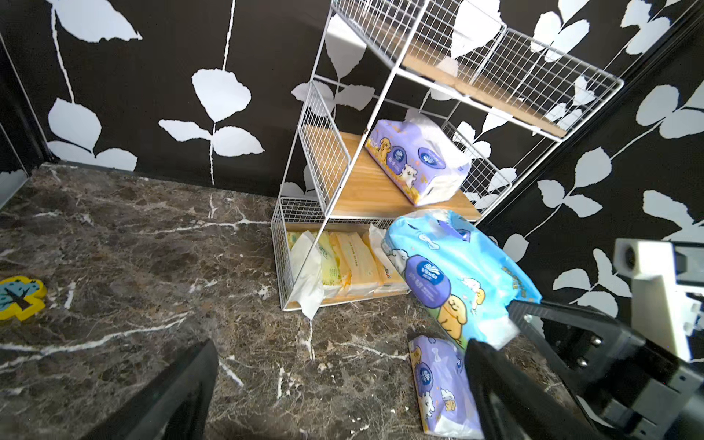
<question>Measure how far the light blue pack at (x=465, y=280) is from the gripper's fingertips. I need it in centimetres. No need to be exact. Say it as you would aloud.</question>
<answer>Eighteen centimetres.</answer>
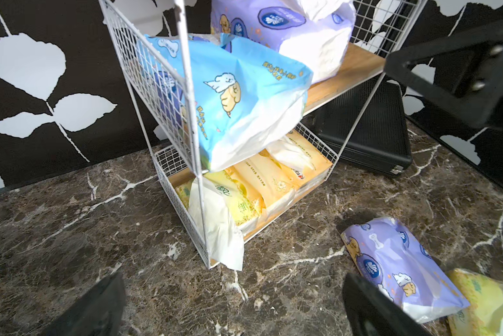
<question>Measure how far the light blue pack at (x=250, y=84) is from the gripper's fingertips. I need it in centimetres. No need to be exact. Say it as you would aloud.</question>
<answer>Twelve centimetres.</answer>
